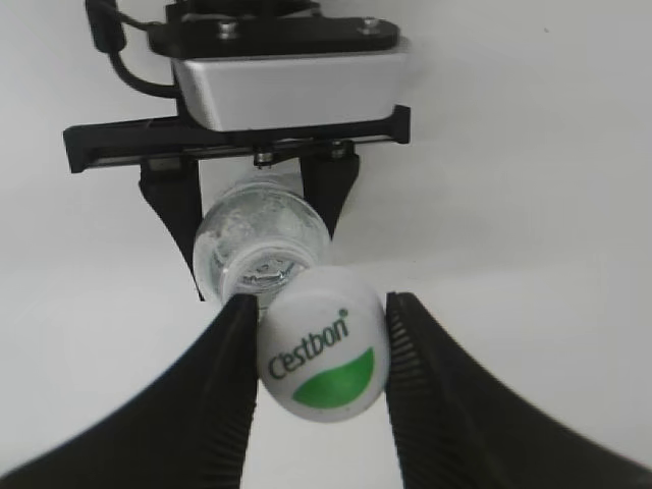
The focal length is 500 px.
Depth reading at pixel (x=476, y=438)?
6.5 centimetres

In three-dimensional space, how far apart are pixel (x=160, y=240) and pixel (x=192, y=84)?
18.0 centimetres

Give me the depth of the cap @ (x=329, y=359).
10.8 centimetres

